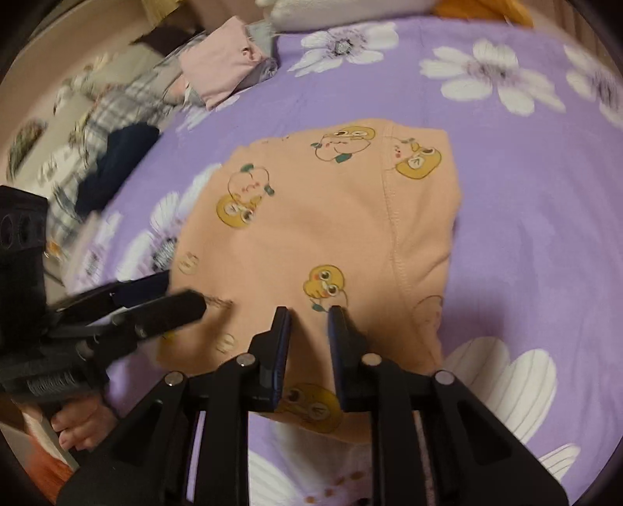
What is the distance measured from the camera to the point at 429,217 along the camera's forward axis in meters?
0.112

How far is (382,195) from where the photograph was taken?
0.124 metres

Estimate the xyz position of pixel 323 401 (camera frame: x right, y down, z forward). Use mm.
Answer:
(6, 69, 98)

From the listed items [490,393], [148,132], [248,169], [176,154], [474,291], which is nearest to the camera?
[490,393]

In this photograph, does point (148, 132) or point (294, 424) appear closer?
point (294, 424)

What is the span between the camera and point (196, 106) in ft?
1.719

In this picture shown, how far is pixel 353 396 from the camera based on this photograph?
0.064m

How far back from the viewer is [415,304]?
104mm

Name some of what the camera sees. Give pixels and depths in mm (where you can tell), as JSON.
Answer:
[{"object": "peach printed garment", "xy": [319, 218], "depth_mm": 134}, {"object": "purple flowered bedspread", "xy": [526, 187]}]

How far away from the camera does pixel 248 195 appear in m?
0.161

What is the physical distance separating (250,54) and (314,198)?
19.73 inches

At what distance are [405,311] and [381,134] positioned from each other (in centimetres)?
11.7

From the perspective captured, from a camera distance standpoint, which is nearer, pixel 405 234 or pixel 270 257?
pixel 405 234

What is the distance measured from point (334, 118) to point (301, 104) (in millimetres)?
81

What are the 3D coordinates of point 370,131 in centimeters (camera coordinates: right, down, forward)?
(4.2, -8.8, 15.2)

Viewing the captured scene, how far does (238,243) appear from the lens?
0.486ft

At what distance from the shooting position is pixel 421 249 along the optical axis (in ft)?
0.359

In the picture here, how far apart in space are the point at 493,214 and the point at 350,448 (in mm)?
169
